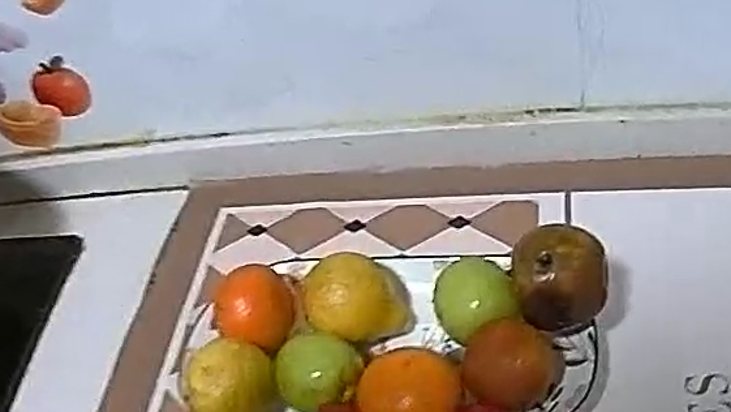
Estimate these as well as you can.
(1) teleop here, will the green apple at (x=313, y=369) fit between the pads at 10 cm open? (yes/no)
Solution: Yes.
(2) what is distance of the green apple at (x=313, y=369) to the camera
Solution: 47.7 cm.
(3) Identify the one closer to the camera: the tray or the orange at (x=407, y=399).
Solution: The orange.
